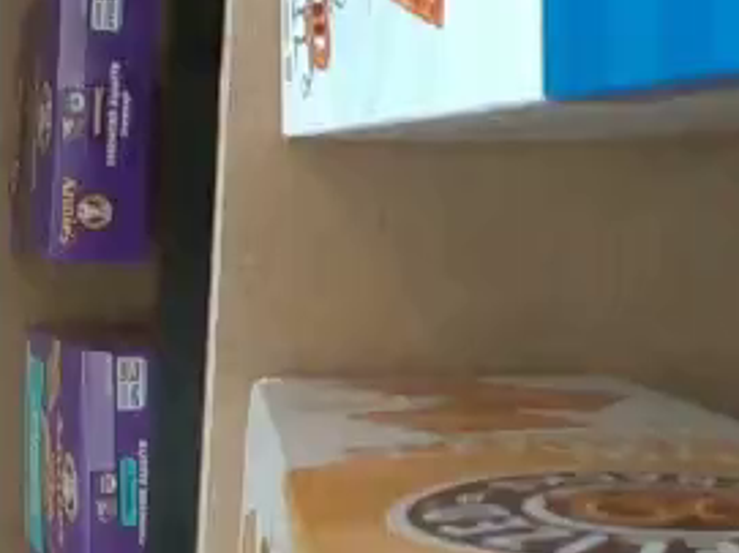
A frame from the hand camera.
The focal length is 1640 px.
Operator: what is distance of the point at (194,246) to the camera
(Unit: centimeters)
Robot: 36 cm.
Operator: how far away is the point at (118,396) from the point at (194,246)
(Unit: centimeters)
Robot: 43 cm.
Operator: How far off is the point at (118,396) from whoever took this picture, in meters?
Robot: 0.77 m.
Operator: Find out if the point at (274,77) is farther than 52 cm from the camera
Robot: No.
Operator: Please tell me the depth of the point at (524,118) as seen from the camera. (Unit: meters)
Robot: 0.24 m.
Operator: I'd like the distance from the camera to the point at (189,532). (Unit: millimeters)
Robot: 355 mm.
